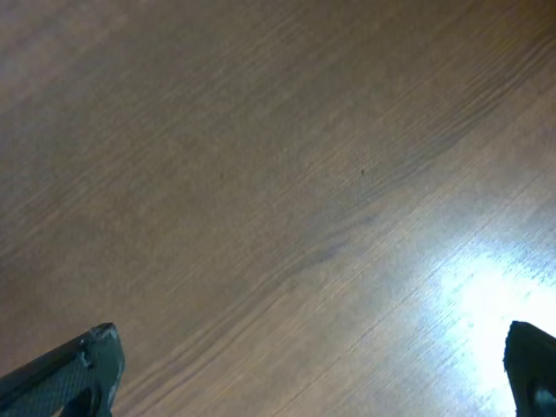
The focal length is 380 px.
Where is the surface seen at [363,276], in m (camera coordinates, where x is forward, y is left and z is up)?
(0.335, -0.077, -0.061)

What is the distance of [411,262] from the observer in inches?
13.29

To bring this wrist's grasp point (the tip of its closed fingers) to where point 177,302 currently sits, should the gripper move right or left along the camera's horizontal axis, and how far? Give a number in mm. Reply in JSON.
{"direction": "left", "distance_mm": 91}

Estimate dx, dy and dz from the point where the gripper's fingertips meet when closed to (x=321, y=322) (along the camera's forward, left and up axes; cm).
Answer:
(23.5, -3.3, -6.6)

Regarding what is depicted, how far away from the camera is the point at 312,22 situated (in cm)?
35.2

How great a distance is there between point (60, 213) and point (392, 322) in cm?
30.2

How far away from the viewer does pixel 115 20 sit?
0.344 m

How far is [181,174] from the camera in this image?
33.5 centimetres

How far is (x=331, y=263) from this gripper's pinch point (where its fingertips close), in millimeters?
244

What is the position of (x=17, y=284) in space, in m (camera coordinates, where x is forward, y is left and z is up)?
(0.322, 0.213, -0.062)

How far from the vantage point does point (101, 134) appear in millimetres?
335

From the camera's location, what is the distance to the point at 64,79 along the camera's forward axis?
33.8 centimetres

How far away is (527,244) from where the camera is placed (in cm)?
34.4

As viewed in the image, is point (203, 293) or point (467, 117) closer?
point (203, 293)

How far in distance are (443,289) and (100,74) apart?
0.363 meters

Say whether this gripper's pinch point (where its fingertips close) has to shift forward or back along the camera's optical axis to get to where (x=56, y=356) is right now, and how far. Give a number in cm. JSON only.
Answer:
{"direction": "back", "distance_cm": 1.8}

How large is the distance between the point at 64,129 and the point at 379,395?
0.360 m

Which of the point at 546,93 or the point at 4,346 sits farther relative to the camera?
the point at 546,93

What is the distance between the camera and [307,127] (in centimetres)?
34.3

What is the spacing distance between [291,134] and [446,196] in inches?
6.17

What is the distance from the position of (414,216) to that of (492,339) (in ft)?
0.451

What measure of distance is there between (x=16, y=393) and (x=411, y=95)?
36.1 centimetres

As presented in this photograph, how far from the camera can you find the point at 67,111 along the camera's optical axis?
1.100ft

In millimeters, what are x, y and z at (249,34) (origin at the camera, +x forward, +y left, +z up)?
(349, 25, 161)

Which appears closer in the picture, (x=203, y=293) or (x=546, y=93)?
(x=203, y=293)
